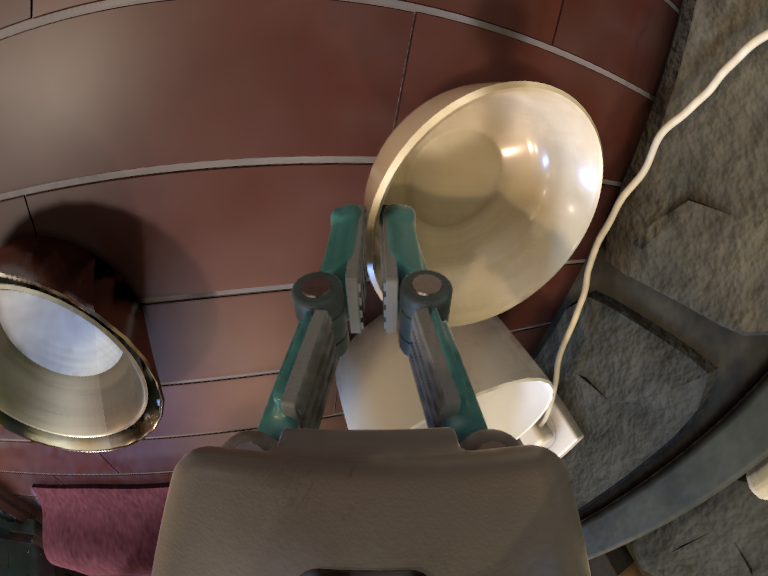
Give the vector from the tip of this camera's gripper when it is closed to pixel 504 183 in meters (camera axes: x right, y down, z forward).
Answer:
(0.070, -0.044, 0.055)

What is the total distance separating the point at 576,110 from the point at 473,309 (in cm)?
11.2

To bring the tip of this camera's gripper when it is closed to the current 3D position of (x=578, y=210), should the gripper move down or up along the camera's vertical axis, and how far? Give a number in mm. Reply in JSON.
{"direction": "up", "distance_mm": 27}

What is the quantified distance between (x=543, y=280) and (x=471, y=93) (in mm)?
119

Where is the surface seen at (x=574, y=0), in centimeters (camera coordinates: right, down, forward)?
(12.5, -18.8, 16.7)

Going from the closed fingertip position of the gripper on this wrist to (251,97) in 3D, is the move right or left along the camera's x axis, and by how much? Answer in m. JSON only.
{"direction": "left", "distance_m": 0.063}

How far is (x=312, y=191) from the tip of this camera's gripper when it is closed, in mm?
93

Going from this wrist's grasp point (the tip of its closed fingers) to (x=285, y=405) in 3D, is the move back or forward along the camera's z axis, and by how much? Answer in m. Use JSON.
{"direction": "back", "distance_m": 0.060}

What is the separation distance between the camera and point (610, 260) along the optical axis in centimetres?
30.2

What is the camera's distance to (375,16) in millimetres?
153

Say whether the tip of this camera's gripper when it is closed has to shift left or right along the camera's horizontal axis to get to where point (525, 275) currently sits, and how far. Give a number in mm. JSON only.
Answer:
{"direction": "right", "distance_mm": 83}

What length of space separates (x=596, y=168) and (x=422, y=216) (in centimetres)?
9.3

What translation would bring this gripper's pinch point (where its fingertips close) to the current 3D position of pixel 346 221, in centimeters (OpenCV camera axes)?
(-0.9, -1.0, -0.8)

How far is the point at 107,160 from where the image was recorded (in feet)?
0.492

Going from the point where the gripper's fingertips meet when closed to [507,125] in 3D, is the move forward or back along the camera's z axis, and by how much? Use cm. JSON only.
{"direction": "forward", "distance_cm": 2.6}

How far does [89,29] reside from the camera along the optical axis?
104mm

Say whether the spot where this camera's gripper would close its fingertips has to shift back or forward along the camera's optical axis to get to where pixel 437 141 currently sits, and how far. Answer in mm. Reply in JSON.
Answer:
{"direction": "forward", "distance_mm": 27}

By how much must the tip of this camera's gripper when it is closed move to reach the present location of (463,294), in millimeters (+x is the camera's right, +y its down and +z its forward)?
(47, 17, 61)

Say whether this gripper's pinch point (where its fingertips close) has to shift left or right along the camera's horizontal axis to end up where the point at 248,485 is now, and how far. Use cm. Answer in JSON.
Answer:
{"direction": "left", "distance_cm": 1.7}

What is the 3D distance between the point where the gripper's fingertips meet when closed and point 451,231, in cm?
7.9
